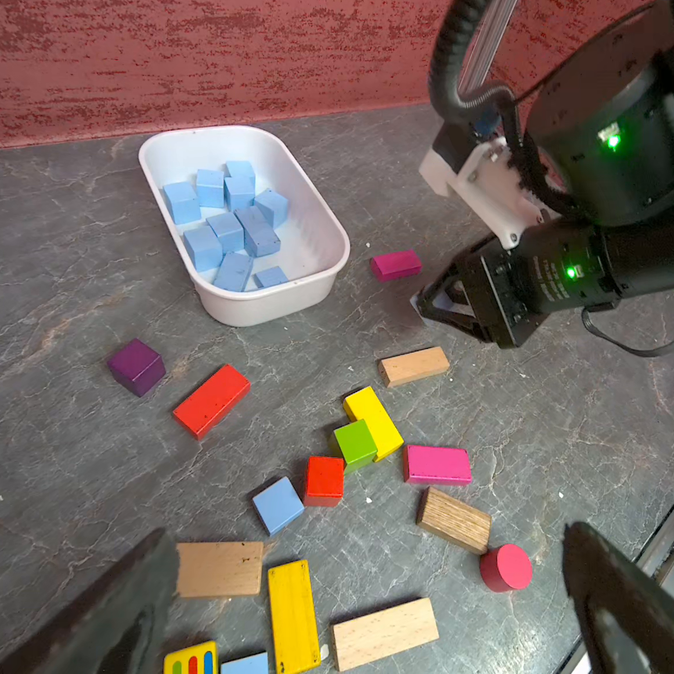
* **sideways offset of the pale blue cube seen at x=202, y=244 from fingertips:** 0.175 metres left
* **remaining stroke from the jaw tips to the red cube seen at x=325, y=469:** 0.169 metres
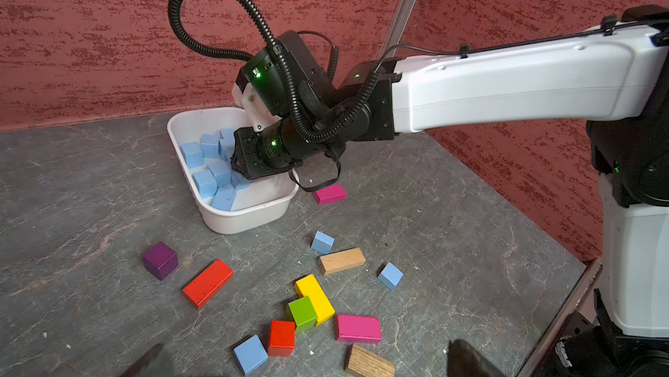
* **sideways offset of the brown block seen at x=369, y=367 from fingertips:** 0.074 metres right
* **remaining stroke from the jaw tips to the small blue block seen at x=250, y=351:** 0.152 metres
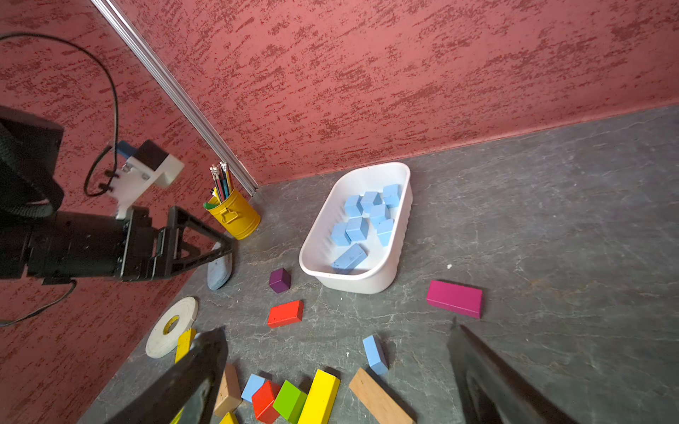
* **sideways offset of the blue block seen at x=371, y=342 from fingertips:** 0.043 metres right
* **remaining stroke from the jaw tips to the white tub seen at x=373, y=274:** 0.187 metres
